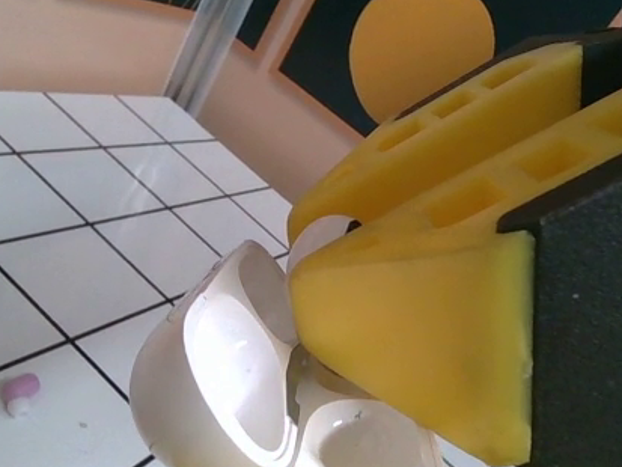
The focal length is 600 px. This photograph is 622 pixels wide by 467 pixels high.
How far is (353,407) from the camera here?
0.084 metres

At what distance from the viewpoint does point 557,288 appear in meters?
0.065

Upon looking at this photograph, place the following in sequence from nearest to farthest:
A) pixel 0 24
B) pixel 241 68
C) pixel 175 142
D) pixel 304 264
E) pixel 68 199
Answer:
pixel 304 264
pixel 68 199
pixel 0 24
pixel 175 142
pixel 241 68

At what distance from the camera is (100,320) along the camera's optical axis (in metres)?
0.434

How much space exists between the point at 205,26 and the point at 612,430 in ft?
2.682

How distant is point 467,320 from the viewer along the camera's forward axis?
70 millimetres

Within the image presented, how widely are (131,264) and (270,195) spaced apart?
0.277 metres

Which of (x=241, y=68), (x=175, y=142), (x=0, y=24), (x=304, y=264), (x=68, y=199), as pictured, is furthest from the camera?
(x=241, y=68)

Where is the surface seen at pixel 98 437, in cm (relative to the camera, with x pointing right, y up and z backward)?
(-12.9, -12.4, -35.6)

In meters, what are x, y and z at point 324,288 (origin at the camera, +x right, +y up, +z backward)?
(0.002, -0.008, -0.084)

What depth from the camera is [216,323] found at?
0.076m

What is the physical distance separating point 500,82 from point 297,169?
0.706 metres

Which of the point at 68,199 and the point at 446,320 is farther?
the point at 68,199

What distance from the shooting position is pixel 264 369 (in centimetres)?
8.0

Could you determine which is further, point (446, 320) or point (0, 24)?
point (0, 24)

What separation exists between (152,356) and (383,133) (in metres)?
0.072

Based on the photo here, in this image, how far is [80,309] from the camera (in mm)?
433

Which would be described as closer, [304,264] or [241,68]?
[304,264]

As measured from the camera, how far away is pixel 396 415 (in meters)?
0.084

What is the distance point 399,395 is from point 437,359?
1.0 cm

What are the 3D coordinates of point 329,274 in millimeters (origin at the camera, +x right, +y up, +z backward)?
(3, -6, -83)

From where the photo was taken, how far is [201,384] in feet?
0.205
